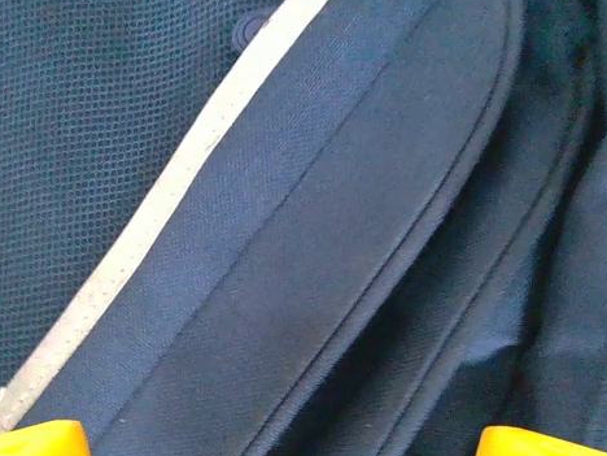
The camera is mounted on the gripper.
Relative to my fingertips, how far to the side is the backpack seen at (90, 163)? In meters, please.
The left/right gap between the gripper fingers and the backpack seen at (90, 163) measures 0.054 meters to the left.
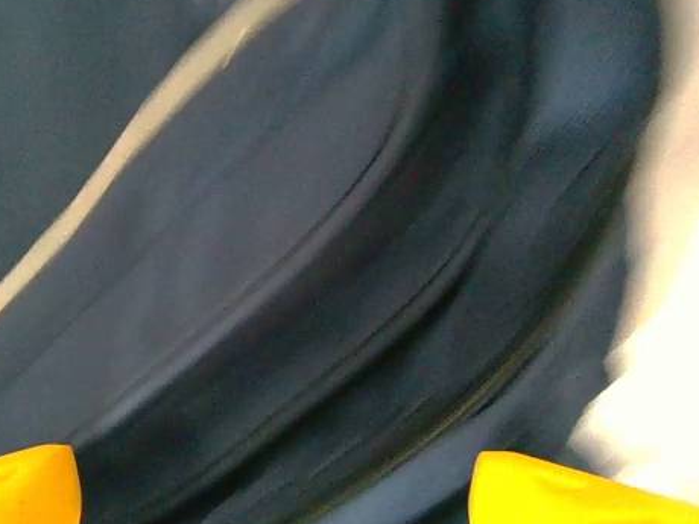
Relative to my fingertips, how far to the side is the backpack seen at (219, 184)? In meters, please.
The left/right gap between the gripper fingers and the backpack seen at (219, 184) measures 0.015 meters to the left.
